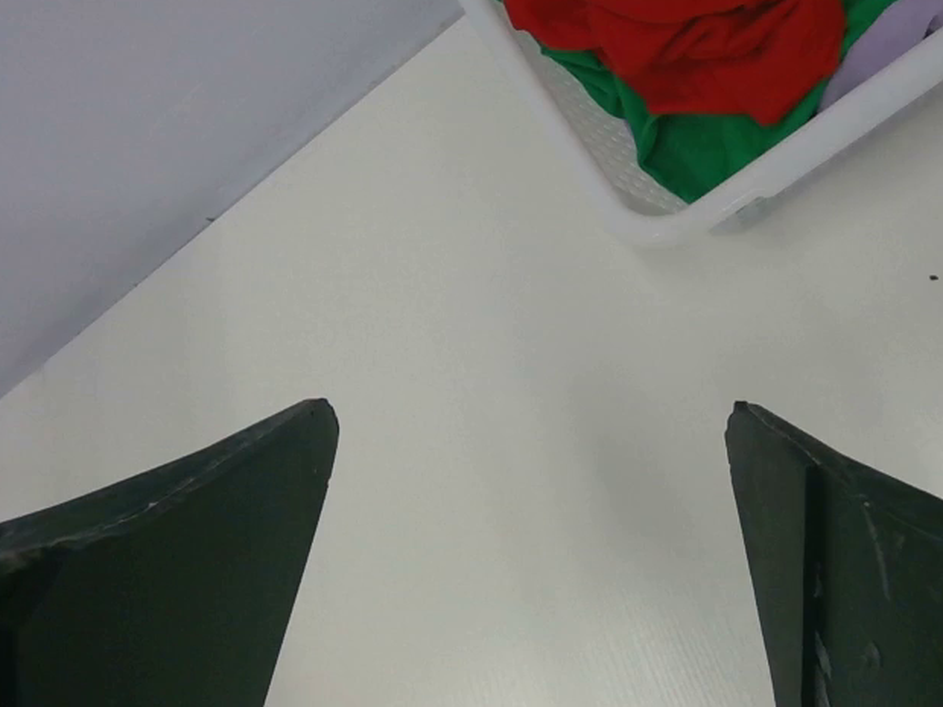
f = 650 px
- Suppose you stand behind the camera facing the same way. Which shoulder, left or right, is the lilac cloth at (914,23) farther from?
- Left.
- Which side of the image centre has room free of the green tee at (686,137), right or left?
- Left.
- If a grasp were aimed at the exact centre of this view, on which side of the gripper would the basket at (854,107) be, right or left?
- Right.
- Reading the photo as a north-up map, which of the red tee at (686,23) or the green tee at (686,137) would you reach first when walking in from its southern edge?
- The green tee.
